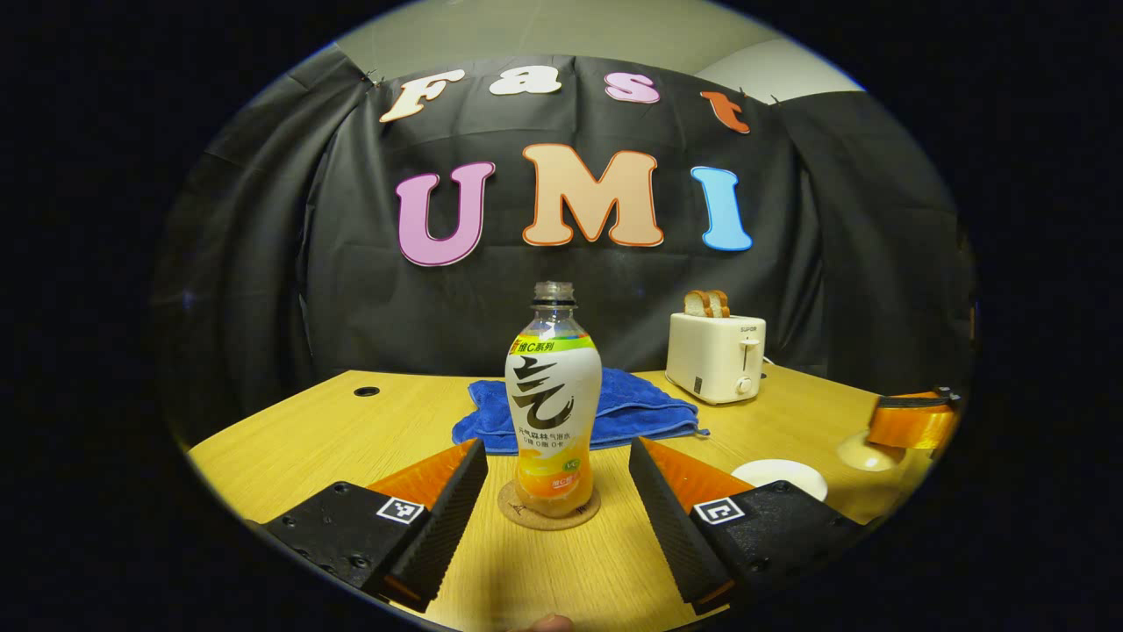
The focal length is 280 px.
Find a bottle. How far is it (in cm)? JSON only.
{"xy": [551, 374], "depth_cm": 13.7}
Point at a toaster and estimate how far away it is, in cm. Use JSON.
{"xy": [715, 345], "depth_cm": 38.6}
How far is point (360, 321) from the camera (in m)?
0.589
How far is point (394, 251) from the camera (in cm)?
58.9
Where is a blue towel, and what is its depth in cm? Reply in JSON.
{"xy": [641, 411], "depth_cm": 32.4}
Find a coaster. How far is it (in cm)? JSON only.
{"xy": [524, 516], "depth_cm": 16.7}
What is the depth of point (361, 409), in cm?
34.4
